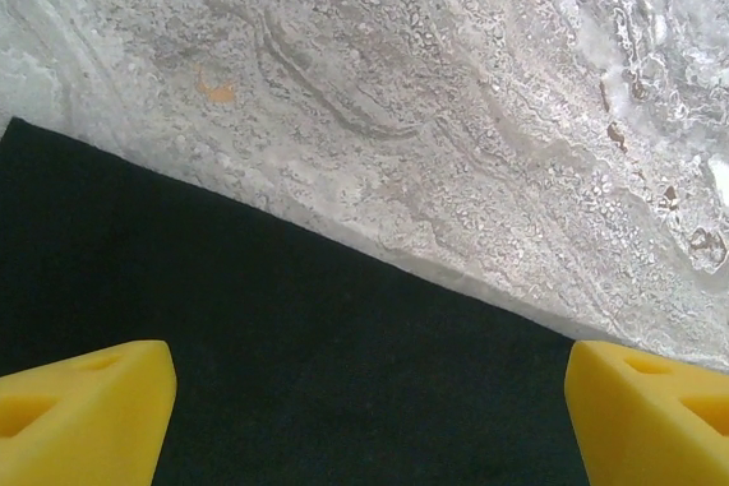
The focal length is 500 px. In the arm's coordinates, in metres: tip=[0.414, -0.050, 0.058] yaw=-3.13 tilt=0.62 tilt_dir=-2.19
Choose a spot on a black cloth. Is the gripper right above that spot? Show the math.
Black cloth: pixel (332, 369)
Where the gripper would land: (310, 323)
Offset right in the image ≈ 0.006 m
Offset up in the image ≈ -0.012 m
Image right, in the arm's axes = (cos(yaw), sin(yaw)) = (cos(-3.13), sin(-3.13)) = (-1.000, -0.012)
Image up, in the arm's axes = (-sin(yaw), cos(yaw)) = (0.012, -1.000)
Move = offset right × image right + offset up × image up = 0.006 × (-1.000, -0.012) + (-0.012) × (0.012, -1.000) = (-0.006, 0.012) m
Goal = tip + move = (0.414, -0.050) + (-0.006, 0.012) = (0.408, -0.038) m
Distance to move = √((-0.006)² + 0.012²) = 0.013 m
Lined up (within 0.02 m)? 0.013 < 0.02, so yes
